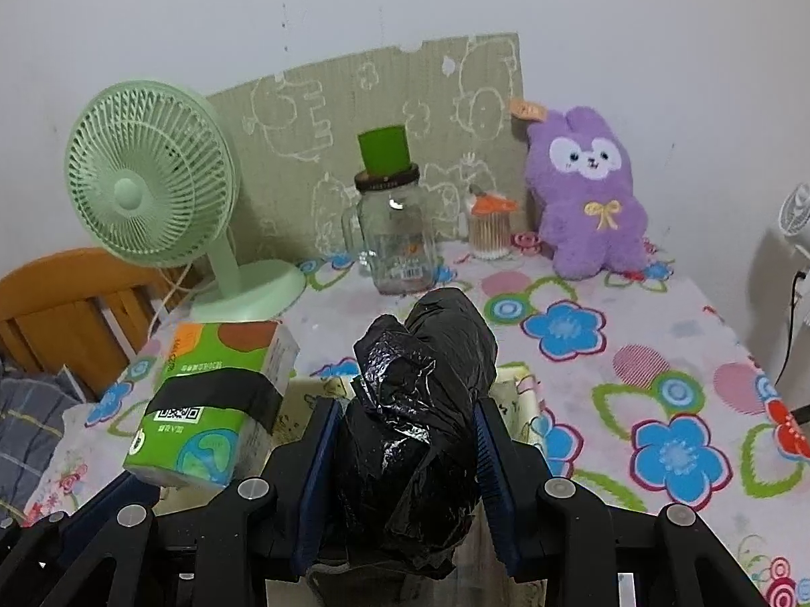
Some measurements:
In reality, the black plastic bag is 0.034 m wide.
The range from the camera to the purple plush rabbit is 0.424 m.
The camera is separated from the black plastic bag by 0.091 m.
